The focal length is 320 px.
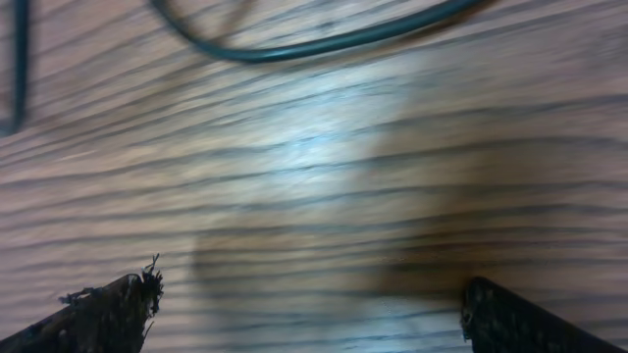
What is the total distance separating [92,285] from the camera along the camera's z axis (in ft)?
0.445

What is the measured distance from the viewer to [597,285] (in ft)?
0.295

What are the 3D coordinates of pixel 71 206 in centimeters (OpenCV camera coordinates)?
(-10.1, 1.3, 13.3)

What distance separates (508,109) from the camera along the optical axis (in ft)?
0.294

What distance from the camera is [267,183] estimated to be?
4.33 inches

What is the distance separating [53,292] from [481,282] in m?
0.173

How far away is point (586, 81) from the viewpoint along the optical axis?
8.5 cm

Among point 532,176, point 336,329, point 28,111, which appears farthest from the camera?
point 28,111

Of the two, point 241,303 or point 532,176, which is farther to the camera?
point 241,303

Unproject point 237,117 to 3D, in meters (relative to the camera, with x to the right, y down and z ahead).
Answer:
(-0.025, -0.020, 0.110)

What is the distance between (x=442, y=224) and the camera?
0.097m

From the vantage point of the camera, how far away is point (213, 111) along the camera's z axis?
0.112 m

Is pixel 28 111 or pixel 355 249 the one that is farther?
pixel 28 111

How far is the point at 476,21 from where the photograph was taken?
0.291 feet

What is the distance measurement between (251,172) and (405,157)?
0.052m

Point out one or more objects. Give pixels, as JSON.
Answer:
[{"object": "blurred strand", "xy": [325, 45]}]

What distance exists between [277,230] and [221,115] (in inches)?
1.77

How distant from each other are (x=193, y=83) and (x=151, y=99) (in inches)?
0.74
